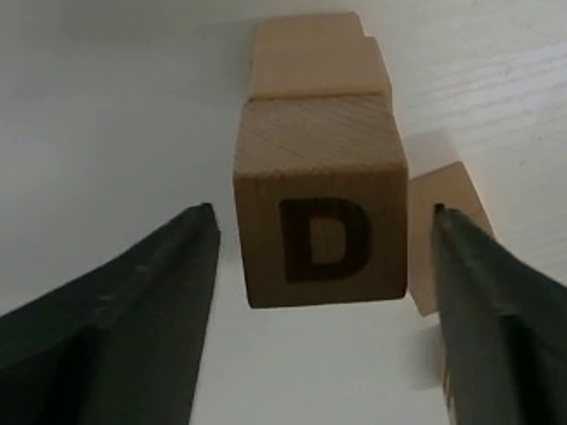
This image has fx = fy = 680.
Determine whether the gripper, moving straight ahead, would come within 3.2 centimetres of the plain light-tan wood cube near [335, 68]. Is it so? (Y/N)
Y
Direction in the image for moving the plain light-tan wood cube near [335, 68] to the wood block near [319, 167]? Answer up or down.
down
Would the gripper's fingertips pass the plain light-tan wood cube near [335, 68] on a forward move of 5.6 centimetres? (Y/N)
Y
